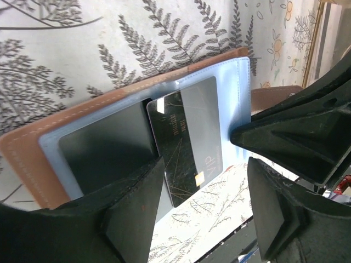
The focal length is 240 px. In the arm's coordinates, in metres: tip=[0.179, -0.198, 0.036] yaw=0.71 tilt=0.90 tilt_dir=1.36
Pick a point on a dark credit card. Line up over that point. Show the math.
Dark credit card: at (187, 137)
Where the gripper would land: (184, 152)
Gap right in the picture ≈ 0.003 m
Gap up in the picture ≈ 0.011 m
Picture right, in the arm's axes = (cos(yaw), sin(yaw)) = (cos(0.71), sin(0.71)) = (0.758, 0.652)
Picture up, in the arm's axes = (-sin(yaw), cos(yaw)) = (-0.652, 0.758)
Move = gap right × picture right + gap up × picture up = 0.003 × (0.758, 0.652) + 0.011 × (-0.652, 0.758) = (-0.005, 0.010) m
Goal = tip + move = (0.179, -0.198) + (-0.005, 0.010) = (0.174, -0.188) m
Length of the move = √((-0.005)² + 0.010²) = 0.011 m
Lined up before moving (within 0.02 m)? 0.011 < 0.02, so yes
